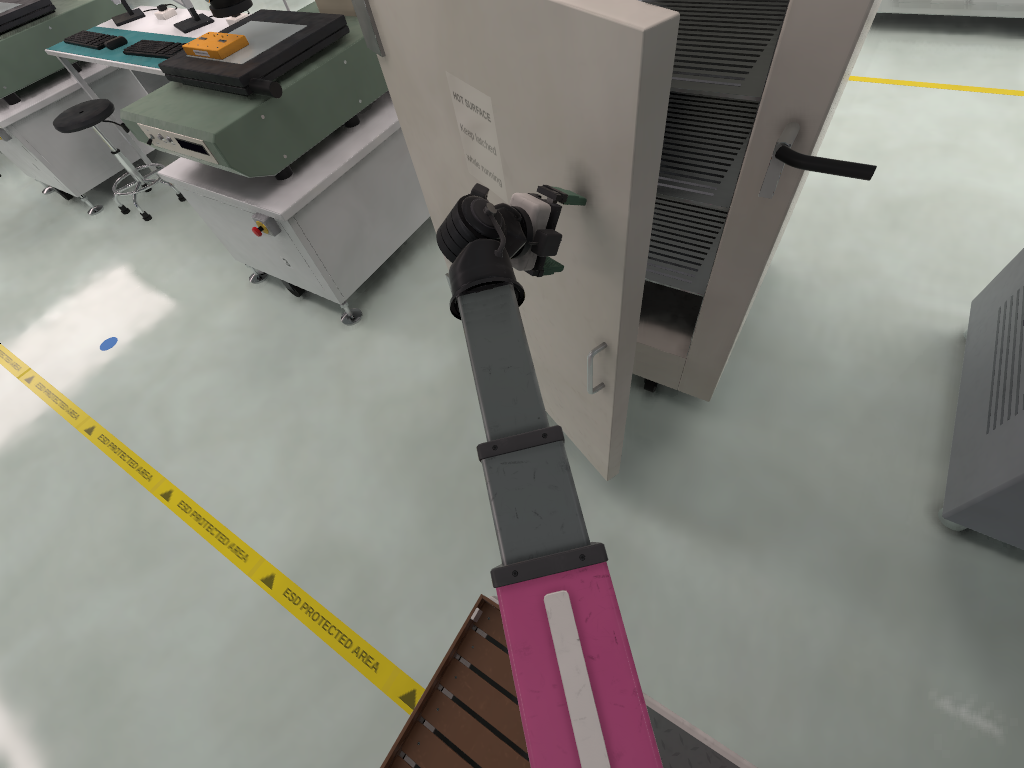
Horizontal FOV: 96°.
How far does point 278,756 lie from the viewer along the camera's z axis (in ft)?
4.084

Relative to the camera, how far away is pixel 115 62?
89.49 inches

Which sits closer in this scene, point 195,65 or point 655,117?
point 655,117

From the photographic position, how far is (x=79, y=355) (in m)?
2.300

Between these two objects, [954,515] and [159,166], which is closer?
[954,515]

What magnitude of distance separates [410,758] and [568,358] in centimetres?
95.1

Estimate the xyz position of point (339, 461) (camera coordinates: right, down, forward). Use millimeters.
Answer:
(-659, 296, 1741)

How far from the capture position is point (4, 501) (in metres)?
1.855

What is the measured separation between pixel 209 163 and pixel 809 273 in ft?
7.831

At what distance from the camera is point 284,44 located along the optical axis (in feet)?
5.325

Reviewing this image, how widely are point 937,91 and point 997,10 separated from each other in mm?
761

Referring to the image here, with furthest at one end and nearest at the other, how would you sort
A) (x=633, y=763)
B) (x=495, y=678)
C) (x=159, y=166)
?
(x=159, y=166) > (x=495, y=678) > (x=633, y=763)

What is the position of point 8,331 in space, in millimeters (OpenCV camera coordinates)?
(-2757, -287, 2496)

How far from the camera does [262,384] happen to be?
201.7 cm

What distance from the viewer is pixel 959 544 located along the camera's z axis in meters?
1.301

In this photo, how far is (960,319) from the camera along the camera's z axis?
5.613 feet

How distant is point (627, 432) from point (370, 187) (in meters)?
1.468

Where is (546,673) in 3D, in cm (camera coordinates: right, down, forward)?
(2.8, 23.9, 37.6)

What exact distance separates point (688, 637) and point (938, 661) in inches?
23.88

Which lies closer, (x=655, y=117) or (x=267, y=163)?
(x=655, y=117)

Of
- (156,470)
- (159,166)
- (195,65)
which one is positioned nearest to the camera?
(195,65)

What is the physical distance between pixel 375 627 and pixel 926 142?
3326mm

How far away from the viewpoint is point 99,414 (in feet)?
6.735
